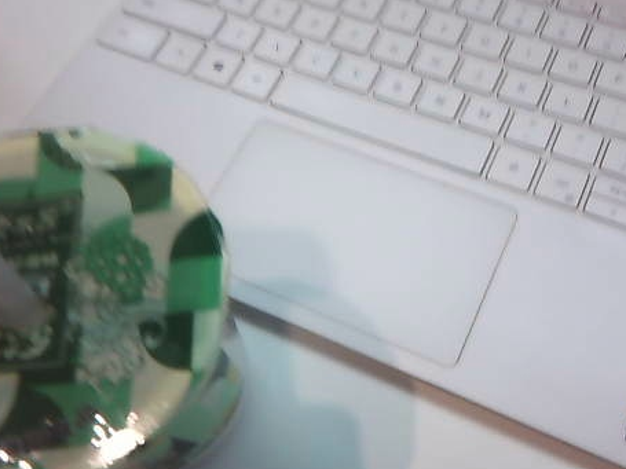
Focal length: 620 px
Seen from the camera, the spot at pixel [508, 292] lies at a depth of 21.6 centimetres.
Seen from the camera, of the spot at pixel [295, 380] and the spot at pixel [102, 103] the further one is the spot at pixel [102, 103].
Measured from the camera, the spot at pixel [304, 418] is 21.3 centimetres away.
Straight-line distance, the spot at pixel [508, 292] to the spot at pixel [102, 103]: 18.5 centimetres.
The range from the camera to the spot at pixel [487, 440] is 20.1 centimetres.
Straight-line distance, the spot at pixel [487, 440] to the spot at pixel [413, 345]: 4.0 centimetres.
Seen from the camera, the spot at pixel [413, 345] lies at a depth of 21.2 centimetres.
